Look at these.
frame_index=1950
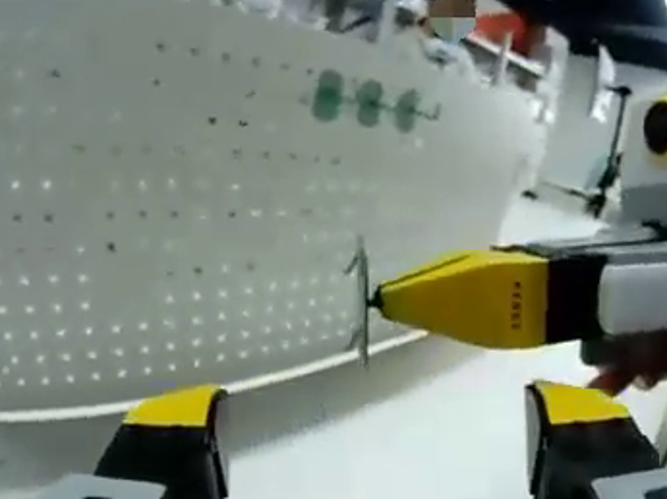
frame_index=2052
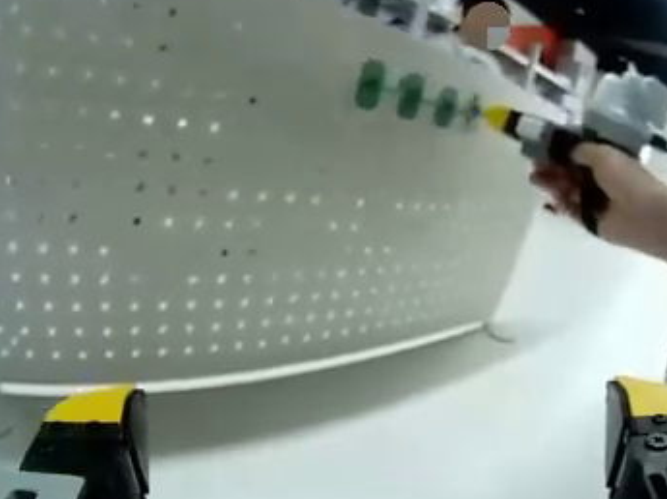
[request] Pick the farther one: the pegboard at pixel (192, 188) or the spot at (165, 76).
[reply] The farther one is the pegboard at pixel (192, 188).
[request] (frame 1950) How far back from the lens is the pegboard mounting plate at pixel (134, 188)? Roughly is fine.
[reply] The depth is 11 inches.
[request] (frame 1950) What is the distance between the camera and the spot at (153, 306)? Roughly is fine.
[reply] The camera is 13 inches from the spot at (153, 306).
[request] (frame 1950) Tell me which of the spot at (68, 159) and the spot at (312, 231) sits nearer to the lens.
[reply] The spot at (68, 159) is nearer.
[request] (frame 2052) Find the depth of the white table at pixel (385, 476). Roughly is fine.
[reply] The camera is 13 inches from the white table at pixel (385, 476).
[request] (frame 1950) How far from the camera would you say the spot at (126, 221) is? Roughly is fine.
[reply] I'd say 11 inches.
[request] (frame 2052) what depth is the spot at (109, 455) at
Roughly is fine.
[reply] It's roughly 3 inches from the lens.
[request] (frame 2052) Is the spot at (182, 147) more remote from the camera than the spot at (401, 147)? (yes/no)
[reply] No
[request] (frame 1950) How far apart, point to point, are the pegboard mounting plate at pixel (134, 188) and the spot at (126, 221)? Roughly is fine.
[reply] Roughly 1 inch in a straight line.
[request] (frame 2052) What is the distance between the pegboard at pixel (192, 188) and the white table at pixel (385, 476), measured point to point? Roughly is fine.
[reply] Roughly 12 inches in a straight line.
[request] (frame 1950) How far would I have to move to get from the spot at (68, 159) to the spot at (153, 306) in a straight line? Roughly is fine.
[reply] Close to 6 inches.
